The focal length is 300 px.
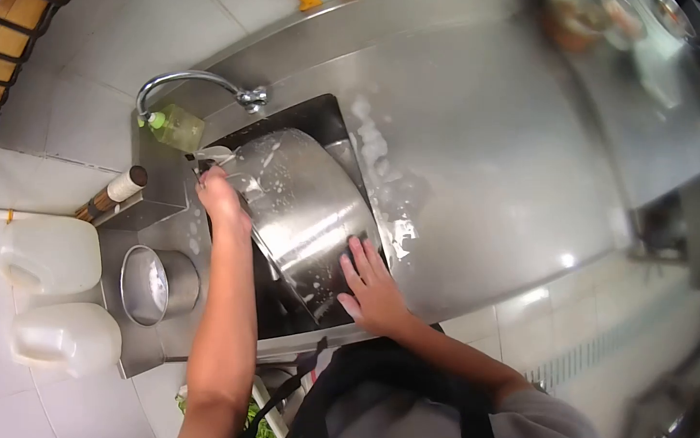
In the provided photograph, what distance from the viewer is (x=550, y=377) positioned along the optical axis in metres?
1.174

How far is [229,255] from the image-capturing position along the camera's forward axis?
352mm

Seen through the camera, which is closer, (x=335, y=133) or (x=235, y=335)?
(x=235, y=335)

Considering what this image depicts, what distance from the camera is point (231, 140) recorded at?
631 mm

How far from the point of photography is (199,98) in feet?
2.102

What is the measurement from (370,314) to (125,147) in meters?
0.605

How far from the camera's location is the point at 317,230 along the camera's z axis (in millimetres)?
455

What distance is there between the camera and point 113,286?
518mm

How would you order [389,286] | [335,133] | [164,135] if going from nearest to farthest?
[389,286] → [164,135] → [335,133]

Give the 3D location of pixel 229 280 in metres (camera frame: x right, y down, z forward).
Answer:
(-0.148, 0.076, 0.340)

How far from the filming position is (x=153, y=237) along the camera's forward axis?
2.135ft

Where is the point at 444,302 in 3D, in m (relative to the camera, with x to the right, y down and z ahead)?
(0.180, 0.155, 0.526)

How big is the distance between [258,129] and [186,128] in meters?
0.174

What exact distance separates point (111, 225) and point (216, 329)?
1.792 ft

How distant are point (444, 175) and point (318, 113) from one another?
38.5 centimetres

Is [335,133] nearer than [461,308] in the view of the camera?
No

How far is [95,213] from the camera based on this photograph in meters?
0.493

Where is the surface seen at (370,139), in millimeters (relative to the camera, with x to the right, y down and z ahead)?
(41, -155, 566)

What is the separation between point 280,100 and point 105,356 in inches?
27.19

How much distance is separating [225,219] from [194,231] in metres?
0.332

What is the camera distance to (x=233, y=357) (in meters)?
0.304

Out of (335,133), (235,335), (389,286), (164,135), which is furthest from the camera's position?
(335,133)
